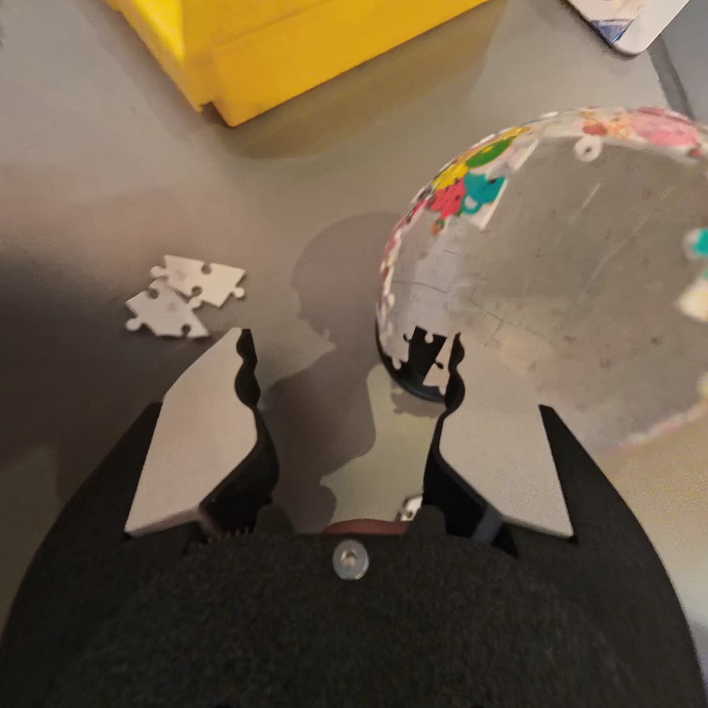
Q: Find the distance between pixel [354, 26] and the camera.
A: 16.6 centimetres
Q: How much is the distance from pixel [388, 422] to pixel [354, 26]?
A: 22.7 centimetres
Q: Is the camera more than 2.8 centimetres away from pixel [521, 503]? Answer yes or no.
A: yes
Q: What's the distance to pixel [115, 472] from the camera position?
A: 6.6 centimetres
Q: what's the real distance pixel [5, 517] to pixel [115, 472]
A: 13.8 centimetres
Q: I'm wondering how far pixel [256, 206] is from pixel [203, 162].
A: 3.8 centimetres
